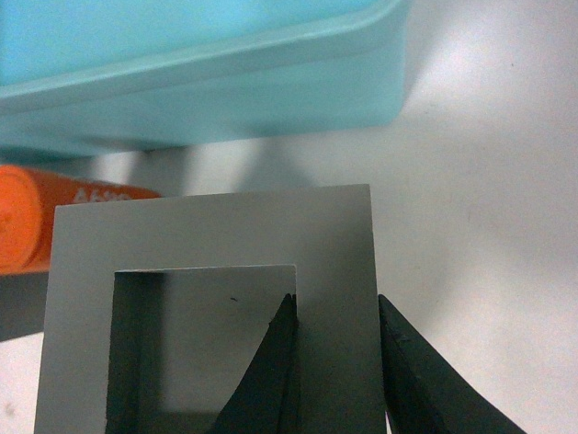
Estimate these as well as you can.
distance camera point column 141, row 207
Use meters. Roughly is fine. The camera is 0.10 meters from point column 141, row 207.
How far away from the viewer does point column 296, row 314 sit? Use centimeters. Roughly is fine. The camera is 9 centimeters from point column 296, row 314.
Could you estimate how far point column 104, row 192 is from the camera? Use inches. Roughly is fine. Close to 7 inches.
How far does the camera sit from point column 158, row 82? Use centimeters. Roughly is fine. About 12 centimeters from the camera.
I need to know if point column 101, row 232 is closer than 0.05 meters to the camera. no
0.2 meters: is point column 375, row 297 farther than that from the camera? no
